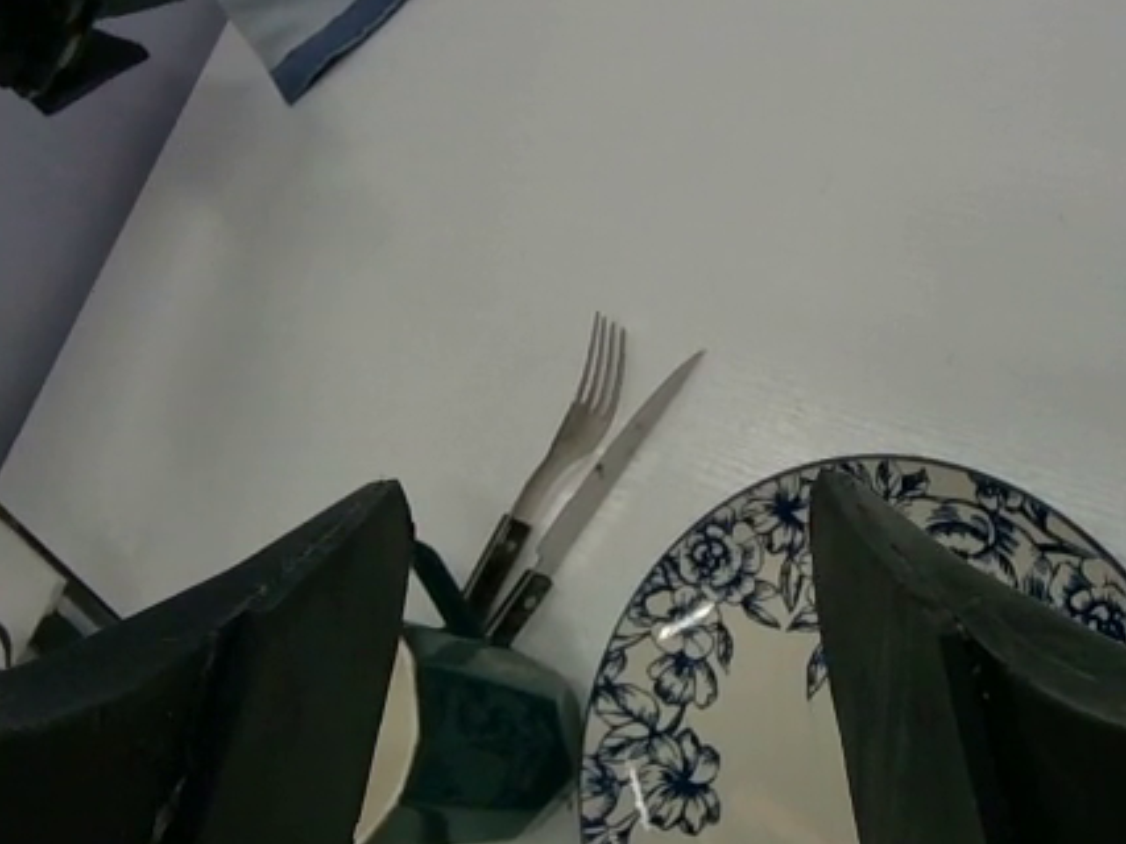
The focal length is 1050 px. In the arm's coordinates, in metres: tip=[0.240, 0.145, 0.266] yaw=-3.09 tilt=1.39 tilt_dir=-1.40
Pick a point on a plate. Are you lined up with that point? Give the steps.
Plate: at (713, 803)
Spot straight below the gripper: (1038, 716)
Offset right in the picture ~ -0.116 m
Offset up in the picture ~ -0.020 m
Picture right, in the arm's axes = (cos(yaw), sin(yaw)) = (cos(-3.09), sin(-3.09)) = (-0.999, -0.052)
Picture up, in the arm's axes = (-sin(yaw), cos(yaw)) = (0.052, -0.999)
Move = offset right * picture right + offset up * picture up = -0.116 * (-0.999, -0.052) + (-0.020) * (0.052, -0.999) = (0.115, 0.026) m
Goal = tip + move = (0.240, 0.145) + (0.115, 0.026) = (0.355, 0.171) m
Distance to move = sqrt(0.115**2 + 0.026**2) = 0.118 m
Lined up (within 0.02 m)? 0.118 >= 0.02, so no
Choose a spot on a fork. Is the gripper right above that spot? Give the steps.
Fork: at (592, 412)
Spot straight below the gripper: (1038, 716)
Offset right in the picture ~ -0.168 m
Offset up in the picture ~ 0.144 m
Picture right, in the arm's axes = (cos(yaw), sin(yaw)) = (cos(-3.09), sin(-3.09)) = (-0.999, -0.052)
Picture up, in the arm's axes = (-sin(yaw), cos(yaw)) = (0.052, -0.999)
Move = offset right * picture right + offset up * picture up = -0.168 * (-0.999, -0.052) + 0.144 * (0.052, -0.999) = (0.175, -0.135) m
Goal = tip + move = (0.240, 0.145) + (0.175, -0.135) = (0.415, 0.010) m
Distance to move = sqrt(0.175**2 + (-0.135)**2) = 0.221 m
Lined up (within 0.02 m)? 0.221 >= 0.02, so no
